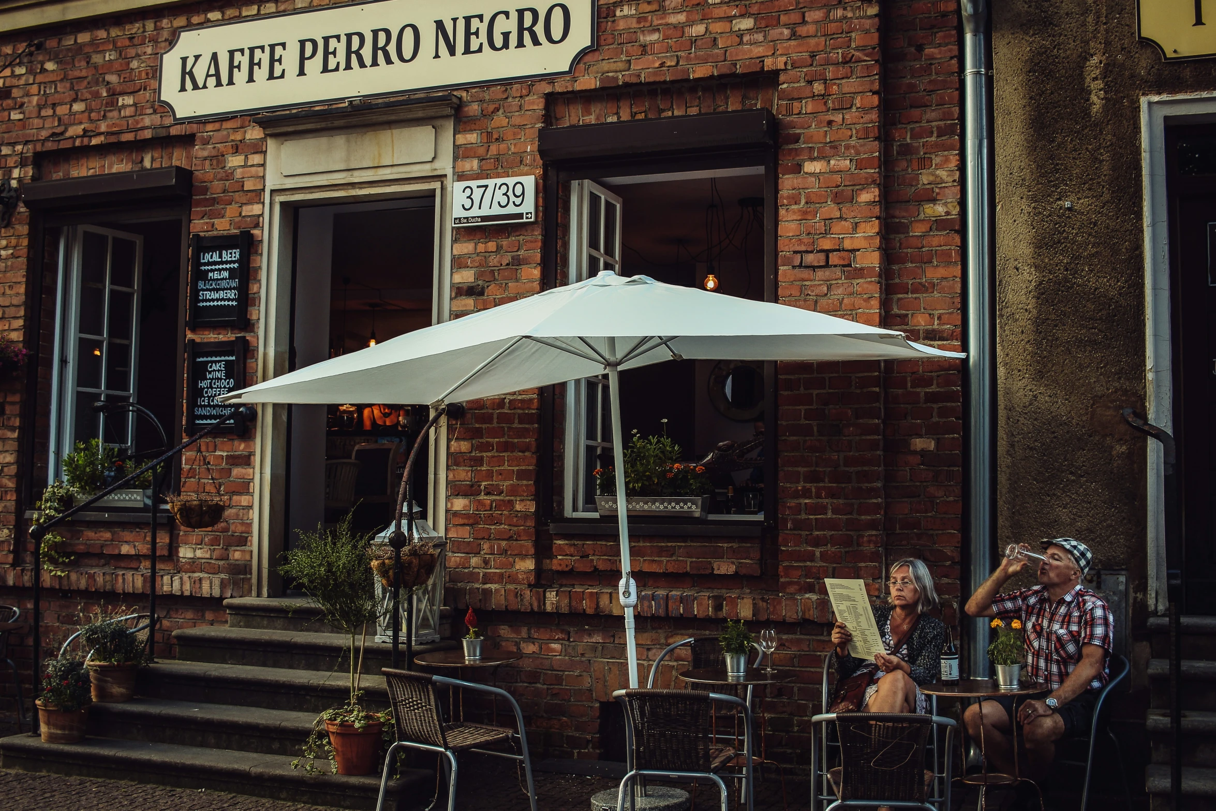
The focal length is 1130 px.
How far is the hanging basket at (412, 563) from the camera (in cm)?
569.1
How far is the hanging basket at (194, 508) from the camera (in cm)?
667.2
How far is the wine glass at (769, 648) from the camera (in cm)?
539.1
